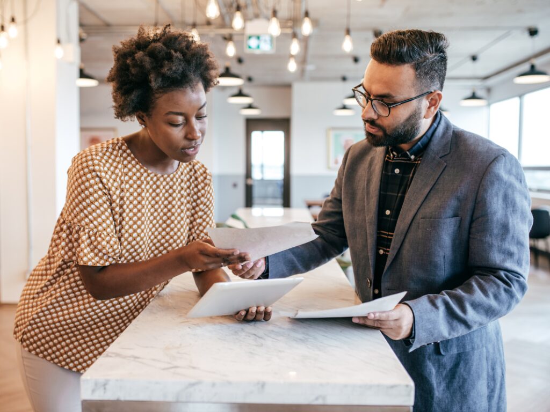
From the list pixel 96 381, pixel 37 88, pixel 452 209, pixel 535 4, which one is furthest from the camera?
pixel 535 4

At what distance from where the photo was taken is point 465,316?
1142mm

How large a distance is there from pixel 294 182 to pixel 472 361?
31.5 ft

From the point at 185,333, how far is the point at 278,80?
33.1 feet

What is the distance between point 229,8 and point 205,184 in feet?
15.7

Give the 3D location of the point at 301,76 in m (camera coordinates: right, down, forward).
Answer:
(0.58, -2.84, 10.14)

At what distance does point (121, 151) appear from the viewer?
4.31 ft

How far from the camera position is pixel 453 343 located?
4.20ft

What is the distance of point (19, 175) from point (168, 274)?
4.24 m

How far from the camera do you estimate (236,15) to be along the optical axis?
342cm

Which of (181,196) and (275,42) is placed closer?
(181,196)

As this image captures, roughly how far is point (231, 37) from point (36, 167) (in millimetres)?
2442

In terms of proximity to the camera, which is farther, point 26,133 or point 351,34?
point 351,34

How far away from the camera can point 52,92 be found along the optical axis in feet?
15.2

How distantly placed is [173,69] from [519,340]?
153 inches

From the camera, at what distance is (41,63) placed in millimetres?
4625

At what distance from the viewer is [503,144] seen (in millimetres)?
10227

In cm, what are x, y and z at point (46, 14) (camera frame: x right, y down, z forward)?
(-227, -191, 462)

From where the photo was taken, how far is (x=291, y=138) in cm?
1086

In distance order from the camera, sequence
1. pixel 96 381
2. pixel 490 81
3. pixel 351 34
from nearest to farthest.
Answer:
1. pixel 96 381
2. pixel 351 34
3. pixel 490 81

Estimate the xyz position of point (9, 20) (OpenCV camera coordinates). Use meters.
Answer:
(-2.63, -1.84, 4.59)

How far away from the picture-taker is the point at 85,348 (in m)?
1.28

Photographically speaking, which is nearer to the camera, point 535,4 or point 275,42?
point 535,4
